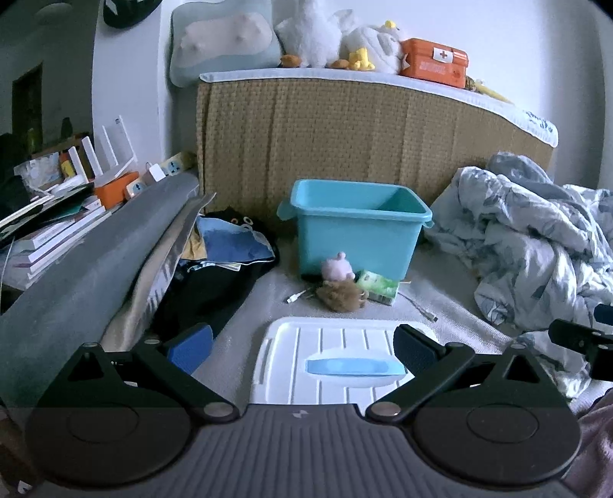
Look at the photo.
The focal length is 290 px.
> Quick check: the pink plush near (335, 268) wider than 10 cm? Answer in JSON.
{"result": false}
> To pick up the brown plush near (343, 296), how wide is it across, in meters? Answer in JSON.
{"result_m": 0.073}
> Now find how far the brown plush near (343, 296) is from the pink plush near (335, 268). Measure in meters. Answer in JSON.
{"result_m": 0.052}
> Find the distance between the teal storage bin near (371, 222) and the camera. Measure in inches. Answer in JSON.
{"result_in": 19.0}
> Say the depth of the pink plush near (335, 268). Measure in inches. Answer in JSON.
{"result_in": 19.1}
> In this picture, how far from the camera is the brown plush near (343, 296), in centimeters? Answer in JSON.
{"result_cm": 46.1}
